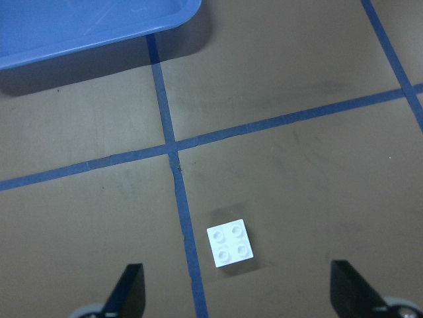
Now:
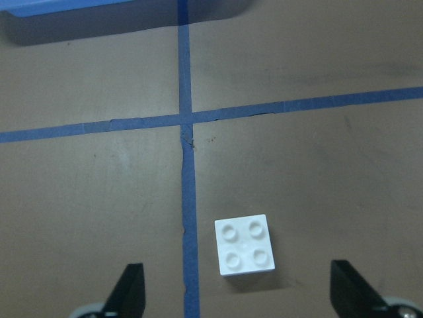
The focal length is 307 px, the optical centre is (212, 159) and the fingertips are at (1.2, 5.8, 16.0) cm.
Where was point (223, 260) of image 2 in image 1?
[216, 257]
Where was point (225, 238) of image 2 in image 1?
[216, 241]
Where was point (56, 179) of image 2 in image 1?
[74, 210]
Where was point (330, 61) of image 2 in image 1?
[278, 86]
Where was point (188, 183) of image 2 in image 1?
[181, 201]
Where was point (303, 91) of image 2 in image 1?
[259, 113]
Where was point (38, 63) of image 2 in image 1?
[35, 111]
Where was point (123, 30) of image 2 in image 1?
[104, 73]
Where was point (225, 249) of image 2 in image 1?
[217, 249]
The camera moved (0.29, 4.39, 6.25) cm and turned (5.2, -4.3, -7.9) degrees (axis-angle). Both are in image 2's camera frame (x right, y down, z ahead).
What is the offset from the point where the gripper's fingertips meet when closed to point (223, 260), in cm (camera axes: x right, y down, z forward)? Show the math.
Same point in image 1: (216, 257)
Lens distortion: small
With the camera's turn undone = (216, 257) rotated by (-5.2, 4.3, 7.9) degrees = (224, 290)
Shift in y = 290 − 260 = 30 px
Pixels from centre = 290 − 159 = 131 px
Depth = (focal length × move down − pixels from centre × move ahead) ÷ shift = (307 × 4.39 − 131 × 6.25) ÷ 30 = (1347.73 − 818.75) ÷ 30 = 528.98 ÷ 30 = 17.6 cm
Right of the camera = (x − centre x) × depth ÷ focal length = (223 − 212) × 17.6 ÷ 307 = 0.6 cm
Down from the camera = (y − centre y) × depth ÷ focal length = (260 − 159) × 17.6 ÷ 307 = 5.8 cm
From the fingertips = (right, down, depth) − fingertips = (0.6, 5.8, 17.6) − (1.2, 5.8, 16.0) = (-0.6, 0.0, 1.6) cm
Is that point where the fingertips would close? no
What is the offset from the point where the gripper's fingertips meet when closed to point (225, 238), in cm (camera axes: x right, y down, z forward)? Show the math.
Same point in image 1: (216, 241)
Lens distortion: small
With the camera's turn undone = (216, 241) rotated by (-5.2, 4.3, 7.9) degrees = (226, 273)
Shift in y = 273 − 238 = 35 px
Pixels from centre = 273 − 159 = 114 px
Depth = (focal length × move down − pixels from centre × move ahead) ÷ shift = (307 × 4.39 − 114 × 6.25) ÷ 35 = (1347.73 − 712.5) ÷ 35 = 635.23 ÷ 35 = 18.1 cm
Right of the camera = (x − centre x) × depth ÷ focal length = (225 − 212) × 18.1 ÷ 307 = 0.8 cm
Down from the camera = (y − centre y) × depth ÷ focal length = (238 − 159) × 18.1 ÷ 307 = 4.7 cm
From the fingertips = (right, down, depth) − fingertips = (0.8, 4.7, 18.1) − (1.2, 5.8, 16.0) = (-0.4, -1.1, 2.1) cm
Is that point where the fingertips would close? no
